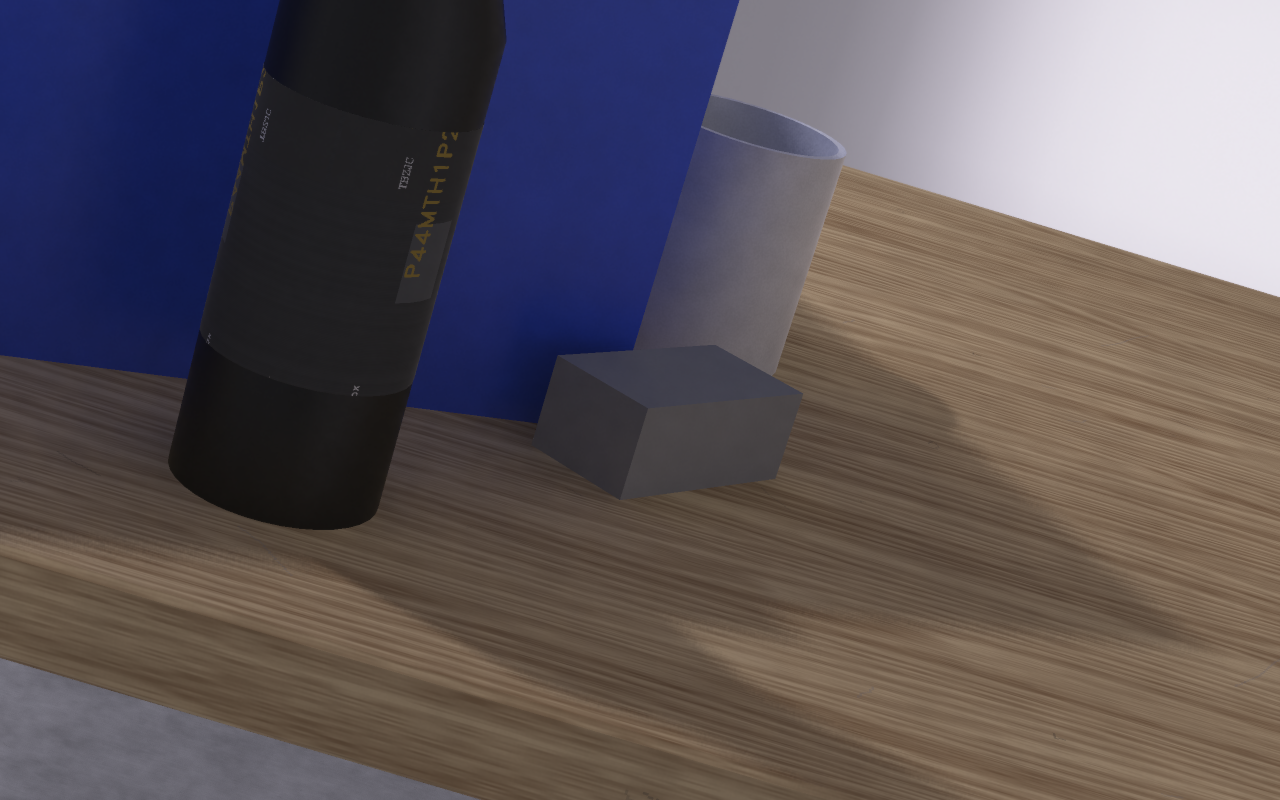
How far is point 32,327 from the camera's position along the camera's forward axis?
0.716m

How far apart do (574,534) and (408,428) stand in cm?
7.4

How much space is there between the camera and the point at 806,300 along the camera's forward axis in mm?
1031

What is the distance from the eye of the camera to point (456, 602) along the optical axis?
64.6 centimetres

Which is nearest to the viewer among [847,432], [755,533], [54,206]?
[54,206]

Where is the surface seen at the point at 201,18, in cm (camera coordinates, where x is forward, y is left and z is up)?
(69.8, 12.5, 10.9)

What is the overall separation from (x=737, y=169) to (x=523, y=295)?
128 mm

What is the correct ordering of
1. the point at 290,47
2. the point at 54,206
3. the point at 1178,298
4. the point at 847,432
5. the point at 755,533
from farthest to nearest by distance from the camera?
the point at 1178,298, the point at 847,432, the point at 755,533, the point at 54,206, the point at 290,47

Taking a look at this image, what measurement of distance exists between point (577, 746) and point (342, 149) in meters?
0.163

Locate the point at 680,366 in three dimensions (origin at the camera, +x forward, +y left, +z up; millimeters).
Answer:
(789, -13, 11)

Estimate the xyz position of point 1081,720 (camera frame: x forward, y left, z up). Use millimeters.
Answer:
(693, -125, -91)

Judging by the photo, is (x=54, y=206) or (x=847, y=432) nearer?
(x=54, y=206)

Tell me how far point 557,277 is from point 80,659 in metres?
0.227

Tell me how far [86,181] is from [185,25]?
0.053 m

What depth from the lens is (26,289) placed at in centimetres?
71.1

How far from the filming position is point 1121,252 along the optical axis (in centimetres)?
130.6

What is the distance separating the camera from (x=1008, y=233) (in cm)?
126.9

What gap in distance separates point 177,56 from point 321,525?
0.473 feet

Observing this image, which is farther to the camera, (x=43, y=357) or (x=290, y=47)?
(x=43, y=357)

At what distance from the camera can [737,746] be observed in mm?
614

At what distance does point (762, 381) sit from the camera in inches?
31.46

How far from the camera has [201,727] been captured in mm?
2326
